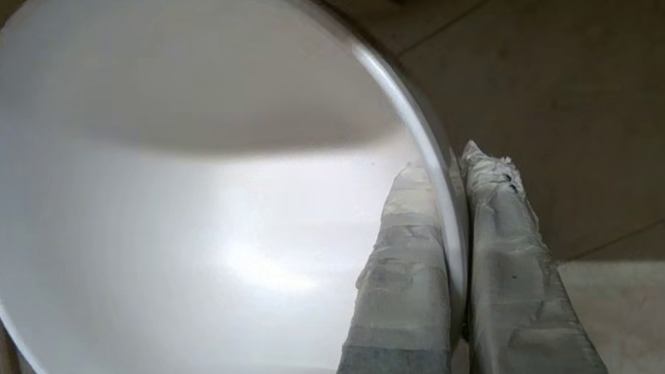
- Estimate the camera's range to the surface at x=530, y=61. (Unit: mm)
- 639 mm
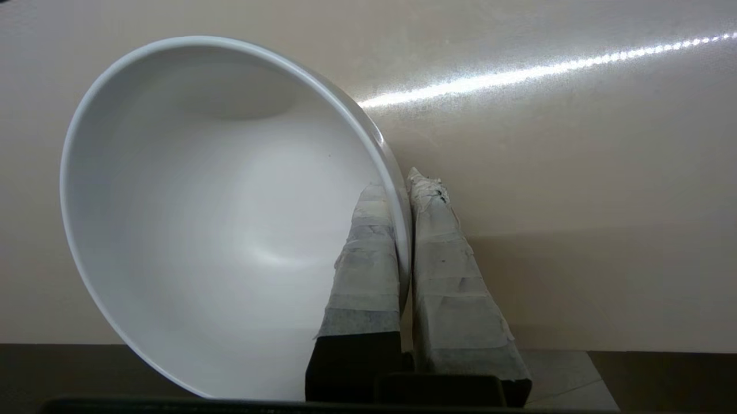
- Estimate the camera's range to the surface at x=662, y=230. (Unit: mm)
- 176 mm
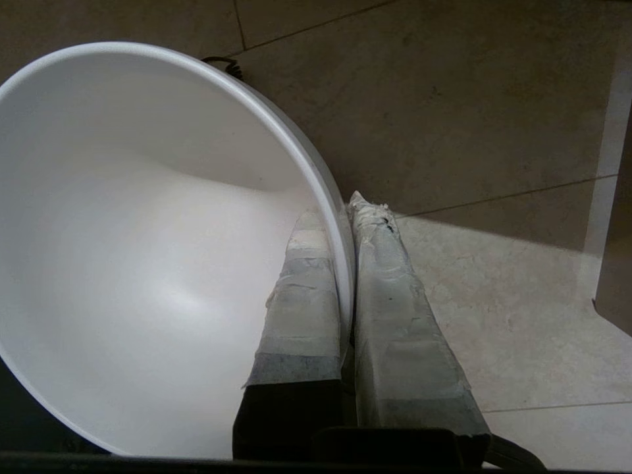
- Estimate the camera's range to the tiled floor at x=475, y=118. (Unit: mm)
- 657 mm
